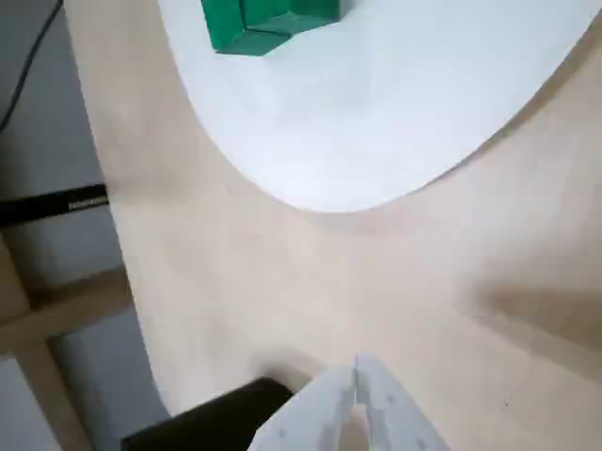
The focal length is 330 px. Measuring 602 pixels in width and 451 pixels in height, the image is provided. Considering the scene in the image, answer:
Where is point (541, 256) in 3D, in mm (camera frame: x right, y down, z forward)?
(78, 3, 96)

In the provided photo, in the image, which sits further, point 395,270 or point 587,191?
point 395,270

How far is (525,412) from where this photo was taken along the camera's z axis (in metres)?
0.11

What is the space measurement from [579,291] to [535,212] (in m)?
0.03

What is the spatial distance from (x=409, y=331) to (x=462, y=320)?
0.02 meters

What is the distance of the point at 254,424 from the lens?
7.25 inches

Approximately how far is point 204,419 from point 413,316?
0.13 m

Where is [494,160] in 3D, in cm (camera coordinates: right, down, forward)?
(6.4, -2.5, 9.6)

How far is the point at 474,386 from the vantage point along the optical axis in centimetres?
12.2

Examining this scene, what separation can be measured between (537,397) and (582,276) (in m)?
0.05

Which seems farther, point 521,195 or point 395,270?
point 395,270

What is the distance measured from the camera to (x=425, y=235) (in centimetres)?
11.7

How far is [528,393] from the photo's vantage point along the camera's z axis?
11.0cm

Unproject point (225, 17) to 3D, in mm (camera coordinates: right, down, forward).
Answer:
(-17, -81, 116)

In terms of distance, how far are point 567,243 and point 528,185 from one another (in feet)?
0.06

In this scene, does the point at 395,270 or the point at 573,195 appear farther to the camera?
the point at 395,270

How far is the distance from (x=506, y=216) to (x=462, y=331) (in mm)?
45

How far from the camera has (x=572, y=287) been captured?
0.306 ft

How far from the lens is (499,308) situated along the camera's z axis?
0.11 m

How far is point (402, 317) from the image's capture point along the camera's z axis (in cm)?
13.5

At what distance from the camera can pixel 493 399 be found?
119 mm
